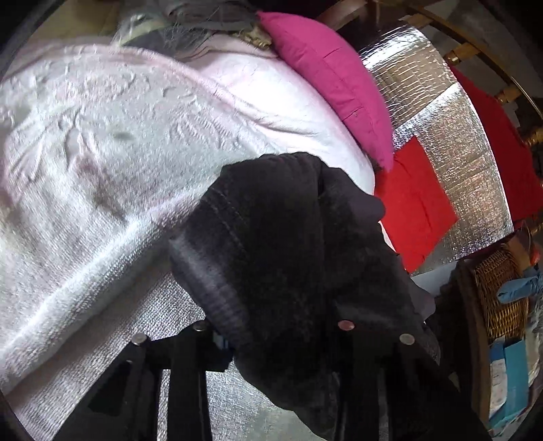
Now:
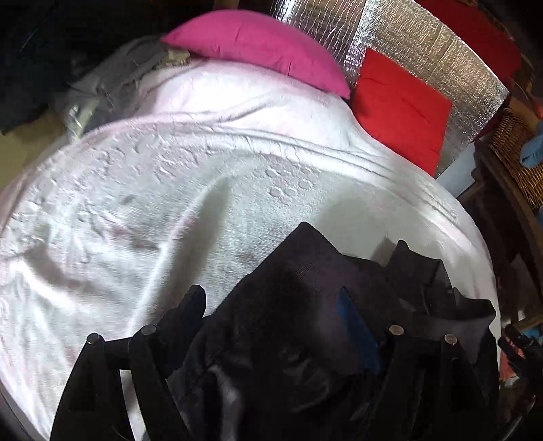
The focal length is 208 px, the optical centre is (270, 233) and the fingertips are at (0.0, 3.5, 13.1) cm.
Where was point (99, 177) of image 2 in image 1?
[110, 94]
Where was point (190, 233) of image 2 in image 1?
[175, 225]
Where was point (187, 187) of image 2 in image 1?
[197, 166]
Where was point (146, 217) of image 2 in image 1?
[130, 170]
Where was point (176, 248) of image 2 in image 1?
[150, 236]
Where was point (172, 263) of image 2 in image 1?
[135, 254]
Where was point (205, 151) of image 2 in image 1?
[232, 141]
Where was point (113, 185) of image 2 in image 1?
[118, 111]
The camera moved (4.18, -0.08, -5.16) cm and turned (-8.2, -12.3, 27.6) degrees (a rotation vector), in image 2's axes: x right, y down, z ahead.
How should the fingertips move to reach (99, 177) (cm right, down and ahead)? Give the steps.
Match in image 1: (110, 94)
Lens distortion: too large to triangulate
Estimated depth: about 20.4 cm
Right of the camera: about -23.2 cm
Down from the camera: about -7.6 cm
Offset = (right, down, depth) - fingertips = (-23.2, -7.6, 20.4) - (0.0, 3.5, 13.1) = (-23.2, -11.1, 7.3) cm
Between the fingers? no
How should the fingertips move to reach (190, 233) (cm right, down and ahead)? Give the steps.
Match in image 1: (175, 225)
Lens distortion: small
With the camera's turn undone = (175, 225) rotated by (8.2, 12.3, -27.6) degrees = (223, 230)
Disparity in x = 223 - 190 = 33 px
Pixels from centre = 223 - 270 = -47 px
Depth = (focal length * move right - pixels from centre * move ahead) / disparity = (208 * 4.18 - (-47) * (-5.16)) / 33 = (869.44 - 242.52) / 33 = 626.92 / 33 = 19.0 cm
Right of the camera: about -7.8 cm
Down from the camera: about 0.0 cm
Offset = (right, down, depth) - fingertips = (-7.8, 0.0, 19.0) - (0.0, 3.5, 13.1) = (-7.8, -3.5, 5.9) cm
Between the fingers? no
